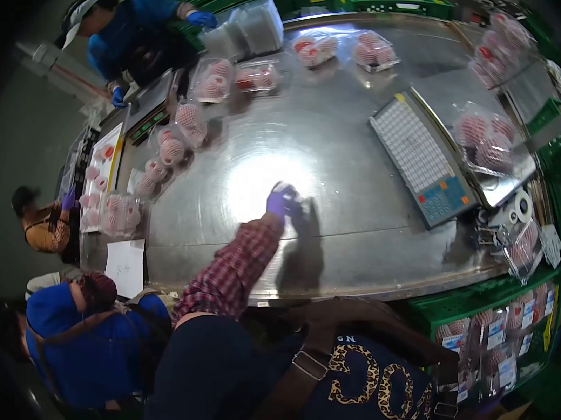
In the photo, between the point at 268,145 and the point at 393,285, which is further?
the point at 268,145

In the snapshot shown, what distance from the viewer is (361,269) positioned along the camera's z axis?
1.612 ft

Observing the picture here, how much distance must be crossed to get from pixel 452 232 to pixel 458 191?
148mm

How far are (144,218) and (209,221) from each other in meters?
0.36

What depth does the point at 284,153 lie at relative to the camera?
2.057 feet

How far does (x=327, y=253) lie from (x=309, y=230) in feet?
0.25

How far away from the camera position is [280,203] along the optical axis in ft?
1.53

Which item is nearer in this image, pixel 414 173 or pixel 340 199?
pixel 414 173

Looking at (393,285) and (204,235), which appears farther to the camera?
(204,235)

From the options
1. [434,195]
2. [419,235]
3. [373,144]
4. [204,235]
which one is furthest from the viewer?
[204,235]

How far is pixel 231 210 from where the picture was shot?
632 millimetres

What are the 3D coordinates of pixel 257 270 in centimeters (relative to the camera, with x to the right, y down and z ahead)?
(-4.4, 11.2, 38.8)

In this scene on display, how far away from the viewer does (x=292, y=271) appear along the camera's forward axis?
55.2 centimetres

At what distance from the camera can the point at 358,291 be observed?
19.14 inches

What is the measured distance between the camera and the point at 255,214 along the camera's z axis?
0.61 metres

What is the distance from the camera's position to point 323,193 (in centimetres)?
55.2

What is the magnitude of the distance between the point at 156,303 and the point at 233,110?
0.71m

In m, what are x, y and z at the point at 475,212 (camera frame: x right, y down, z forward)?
(0.497, 0.004, 0.385)

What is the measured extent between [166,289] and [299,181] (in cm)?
60.7

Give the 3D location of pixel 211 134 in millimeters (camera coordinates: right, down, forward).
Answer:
(-250, -269, 710)

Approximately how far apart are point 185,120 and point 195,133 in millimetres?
63

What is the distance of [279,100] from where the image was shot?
2.242ft

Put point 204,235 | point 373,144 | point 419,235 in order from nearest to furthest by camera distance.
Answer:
point 419,235, point 373,144, point 204,235
